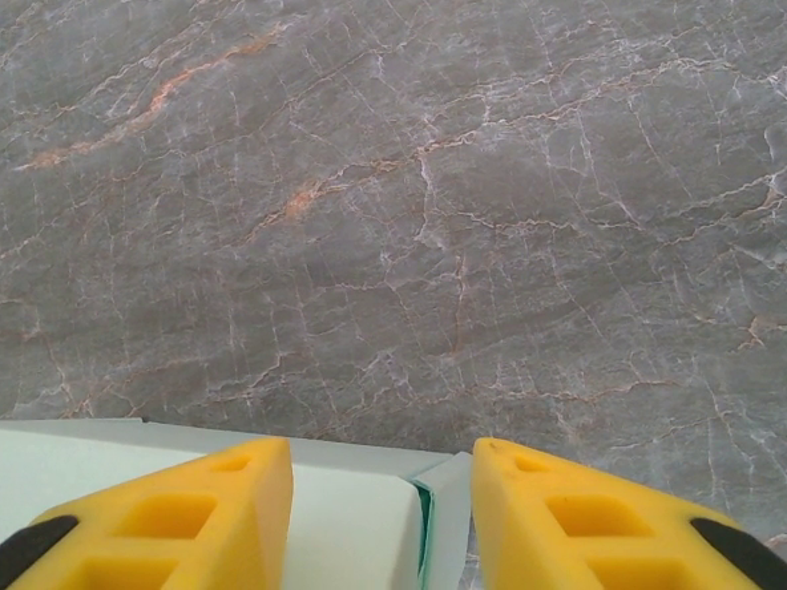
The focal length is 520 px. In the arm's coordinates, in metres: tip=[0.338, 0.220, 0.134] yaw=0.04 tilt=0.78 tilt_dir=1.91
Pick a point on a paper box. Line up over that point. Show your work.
Paper box: pixel (83, 464)
Where the gripper would land: (466, 439)
Gap right in the picture ≈ -0.087 m
Gap up in the picture ≈ -0.005 m
Picture right, in the arm's axes = (cos(yaw), sin(yaw)) = (cos(0.04), sin(0.04)) = (0.999, 0.040)
Picture up, in the arm's axes = (-sin(yaw), cos(yaw)) = (-0.040, 0.999)
Move = gap right × picture right + gap up × picture up = -0.087 × (0.999, 0.040) + (-0.005) × (-0.040, 0.999) = (-0.087, -0.008) m
Target = tip + move = (0.338, 0.220) + (-0.087, -0.008) = (0.251, 0.212) m
Length of the move = √((-0.087)² + (-0.008)²) = 0.087 m
Lined up to begin with (within 0.02 m)? 0.087 ≥ 0.02, so no
